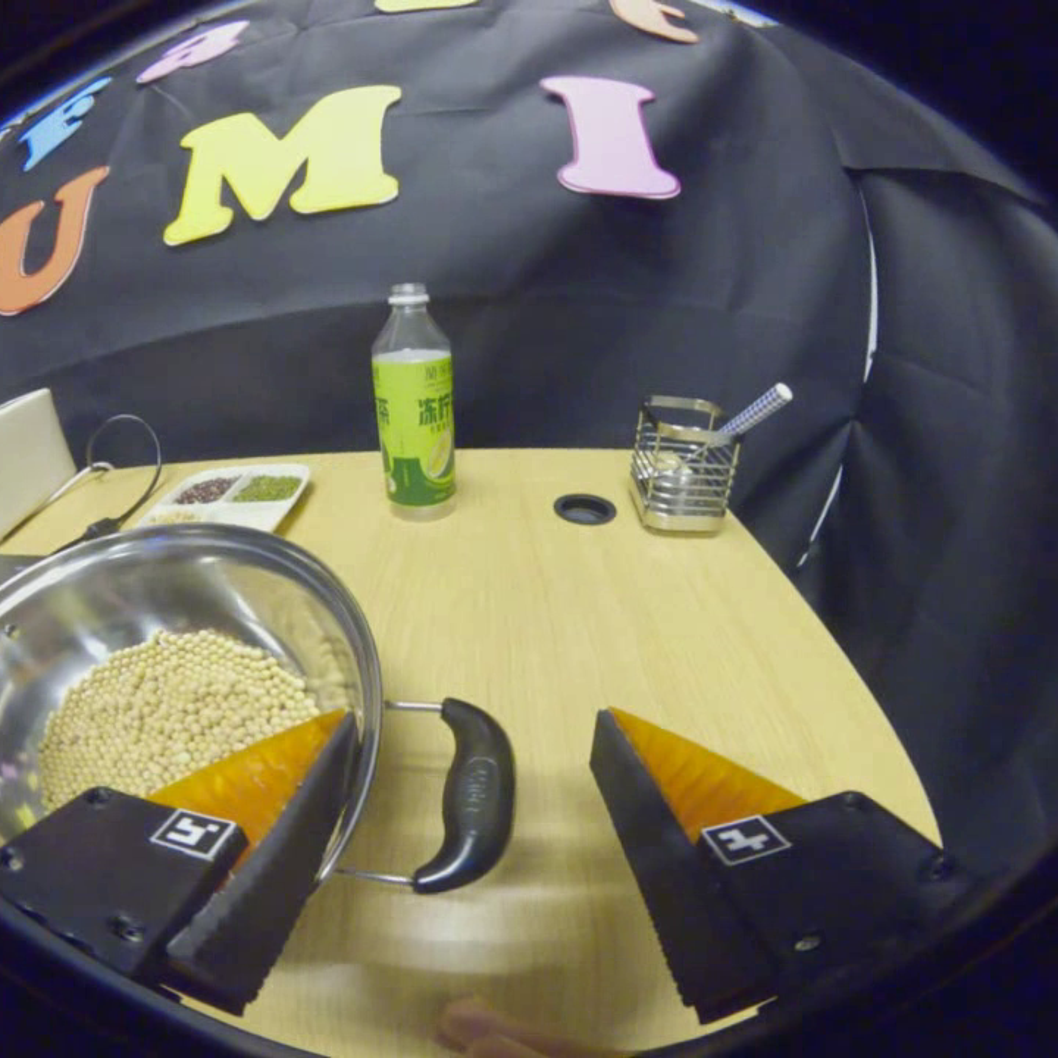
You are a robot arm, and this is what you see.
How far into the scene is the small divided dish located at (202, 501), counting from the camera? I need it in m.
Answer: 0.419 m
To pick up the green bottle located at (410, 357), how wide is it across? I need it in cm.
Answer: 5.9 cm
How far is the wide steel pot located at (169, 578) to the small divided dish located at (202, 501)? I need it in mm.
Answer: 218 mm
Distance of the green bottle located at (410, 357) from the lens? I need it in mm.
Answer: 326 mm
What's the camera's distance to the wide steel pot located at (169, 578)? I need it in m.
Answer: 0.236 m
